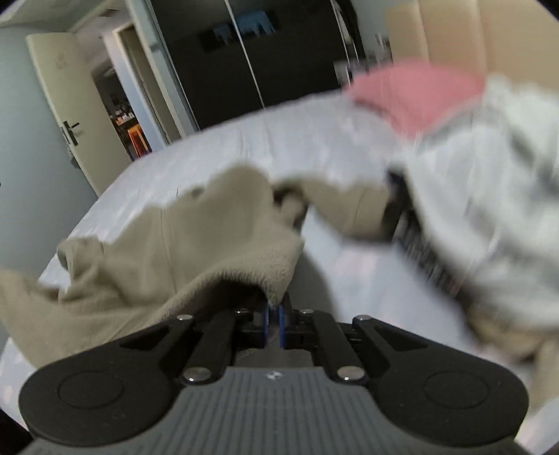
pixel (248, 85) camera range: 2.19m
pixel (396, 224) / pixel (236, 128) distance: 1.11m
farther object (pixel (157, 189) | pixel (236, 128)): Pixel (236, 128)
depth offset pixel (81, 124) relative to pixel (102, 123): -0.35m
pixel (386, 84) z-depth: 0.80m
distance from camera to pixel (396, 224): 0.40m
